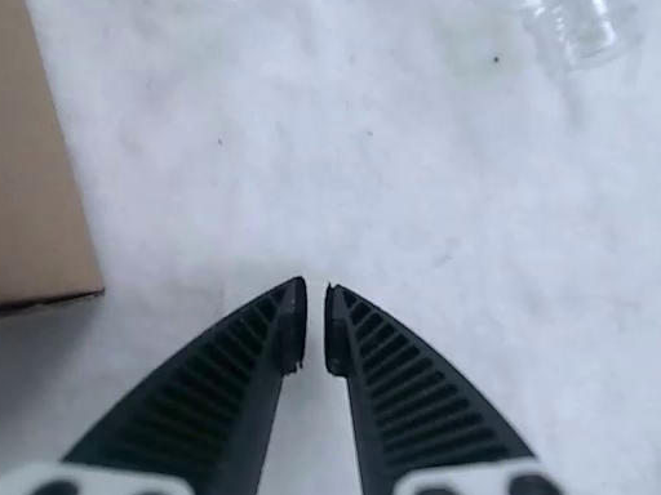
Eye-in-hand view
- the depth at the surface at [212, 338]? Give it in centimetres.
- 11.5 centimetres
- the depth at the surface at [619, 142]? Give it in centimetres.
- 15.1 centimetres
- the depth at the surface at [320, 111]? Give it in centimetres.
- 15.1 centimetres
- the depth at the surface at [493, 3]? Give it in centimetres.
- 15.1 centimetres
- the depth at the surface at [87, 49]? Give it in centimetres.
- 14.8 centimetres
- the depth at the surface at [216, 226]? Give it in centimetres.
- 15.0 centimetres
